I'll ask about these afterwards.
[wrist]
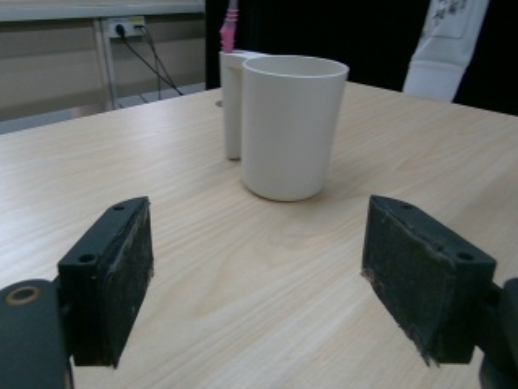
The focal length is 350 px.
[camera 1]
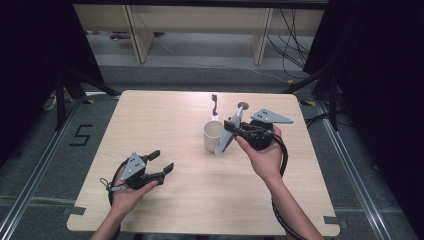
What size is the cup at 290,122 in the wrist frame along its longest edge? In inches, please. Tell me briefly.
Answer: close to 4.7 in
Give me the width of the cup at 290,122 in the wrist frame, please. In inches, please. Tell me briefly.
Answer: Somewhere near 2.7 in.
